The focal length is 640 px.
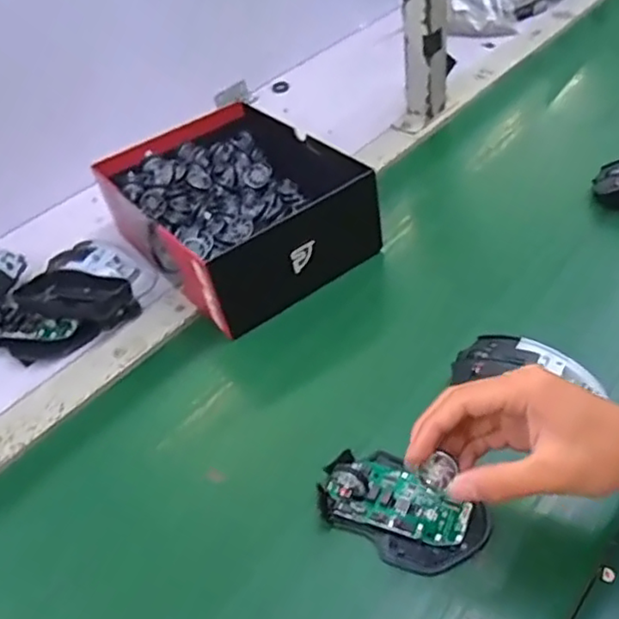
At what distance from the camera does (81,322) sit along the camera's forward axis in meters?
0.614

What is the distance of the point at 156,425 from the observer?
0.548m

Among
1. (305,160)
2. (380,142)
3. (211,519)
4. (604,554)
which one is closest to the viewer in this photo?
(604,554)

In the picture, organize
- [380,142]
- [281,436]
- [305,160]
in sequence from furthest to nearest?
[380,142] > [305,160] > [281,436]

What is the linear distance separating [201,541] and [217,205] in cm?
36.4

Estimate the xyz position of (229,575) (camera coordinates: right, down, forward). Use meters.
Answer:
(-0.061, 0.205, 0.484)

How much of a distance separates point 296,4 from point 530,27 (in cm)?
36.1

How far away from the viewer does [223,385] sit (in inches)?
23.13

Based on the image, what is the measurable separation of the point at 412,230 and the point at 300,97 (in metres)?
0.313

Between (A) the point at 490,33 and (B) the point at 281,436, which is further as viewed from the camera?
(A) the point at 490,33

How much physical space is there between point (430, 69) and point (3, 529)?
2.135 ft

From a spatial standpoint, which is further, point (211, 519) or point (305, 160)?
point (305, 160)

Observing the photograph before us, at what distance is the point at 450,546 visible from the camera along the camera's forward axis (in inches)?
15.86

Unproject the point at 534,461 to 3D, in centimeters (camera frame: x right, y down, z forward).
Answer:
(12.3, 8.3, 33.6)

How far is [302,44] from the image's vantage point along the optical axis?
3.325 feet

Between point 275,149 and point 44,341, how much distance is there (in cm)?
31.3

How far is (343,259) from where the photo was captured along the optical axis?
0.629 m

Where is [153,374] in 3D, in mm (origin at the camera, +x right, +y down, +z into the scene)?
(-137, 58, 571)

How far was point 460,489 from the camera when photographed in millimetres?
354

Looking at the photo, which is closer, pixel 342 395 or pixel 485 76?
pixel 342 395

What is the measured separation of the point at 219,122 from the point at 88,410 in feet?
1.196

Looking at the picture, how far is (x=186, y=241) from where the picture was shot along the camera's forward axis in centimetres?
65.3

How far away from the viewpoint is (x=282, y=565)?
0.501 metres
